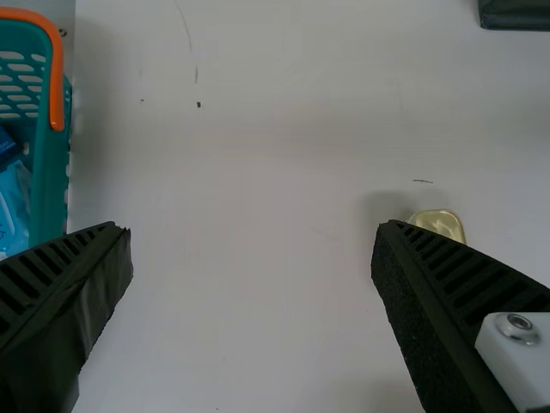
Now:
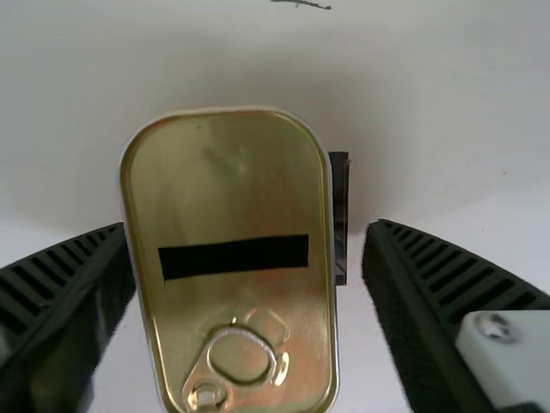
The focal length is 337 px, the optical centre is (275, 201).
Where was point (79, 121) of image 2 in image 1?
[351, 222]
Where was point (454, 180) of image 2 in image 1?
[486, 241]
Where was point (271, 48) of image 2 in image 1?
[414, 196]
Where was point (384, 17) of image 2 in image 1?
[449, 186]
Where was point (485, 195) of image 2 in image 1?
[499, 247]
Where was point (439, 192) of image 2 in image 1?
[482, 246]
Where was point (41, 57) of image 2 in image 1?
[340, 200]
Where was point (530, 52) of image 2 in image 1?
[498, 195]
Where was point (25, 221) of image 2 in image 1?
[329, 261]
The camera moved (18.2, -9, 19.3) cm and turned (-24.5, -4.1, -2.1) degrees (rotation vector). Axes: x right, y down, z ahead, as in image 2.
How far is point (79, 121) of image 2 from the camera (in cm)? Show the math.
Same point in image 1: (351, 222)
Lens distortion: small
With the camera's turn undone = (351, 222) rotated by (24.5, 4.1, 2.1) degrees = (385, 75)
Shift in x = 385 - 79 = 306 px
Pixels from centre = 385 - 275 = 110 px
Depth = (focal length · move right - pixels from centre · move ahead) / shift = (337 · 18.2 - 110 · 19.3) / 306 = (6133.4 - 2123) / 306 = 4010.4 / 306 = 13.1 cm
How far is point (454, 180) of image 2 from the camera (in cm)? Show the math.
Same point in image 1: (486, 241)
Lens distortion: small
With the camera's turn undone = (486, 241) rotated by (24.5, 4.1, 2.1) degrees = (531, 101)
Shift in y = 101 - 180 = -79 px
Pixels from centre = 101 - 201 = -100 px
Depth = (focal length · move down - pixels from centre · move ahead) / shift = (337 · (-9) - (-100) · 19.3) / (-79) = (-3033 - (-1930)) / (-79) = -1103 / (-79) = 14.0 cm
